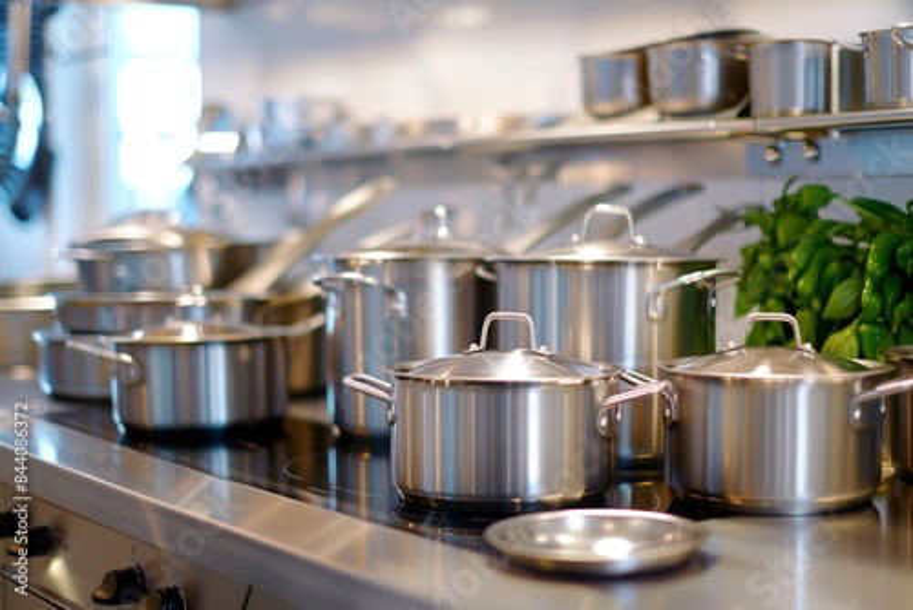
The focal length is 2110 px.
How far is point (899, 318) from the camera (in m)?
2.04
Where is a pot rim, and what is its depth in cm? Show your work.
Position in the image: (499, 382)
Endpoints: (388, 371), (618, 375)
Apparent span = sqrt((618 - 388)**2 + (375 - 371)**2) = 230 px
Actual span ~ 21.3 cm
Distance from the camera = focal length * actual span / apparent span = 2110 * 21.3 / 230 = 195.4 cm
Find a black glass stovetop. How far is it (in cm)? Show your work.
Position in the image: (340, 473)
Endpoints: (44, 413), (702, 517)
Apparent span = sqrt((702 - 44)**2 + (517 - 413)**2) = 666 px
Actual span ~ 68.7 cm
Distance from the camera = focal length * actual span / apparent span = 2110 * 68.7 / 666 = 217.7 cm
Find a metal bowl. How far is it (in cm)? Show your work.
Position in the image: (596, 541)
Endpoints: (484, 539), (702, 541)
Apparent span = sqrt((702 - 484)**2 + (541 - 539)**2) = 218 px
Actual span ~ 17.7 cm
Distance from the camera = focal length * actual span / apparent span = 2110 * 17.7 / 218 = 171.3 cm
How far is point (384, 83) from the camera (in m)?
3.14
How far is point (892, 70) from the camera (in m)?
2.02
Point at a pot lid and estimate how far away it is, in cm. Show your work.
Position in the image: (506, 364)
Endpoints: (391, 368), (619, 369)
Apparent span = sqrt((619 - 391)**2 + (369 - 368)**2) = 228 px
Actual span ~ 20.5 cm
Distance from the camera = focal length * actual span / apparent span = 2110 * 20.5 / 228 = 189.7 cm
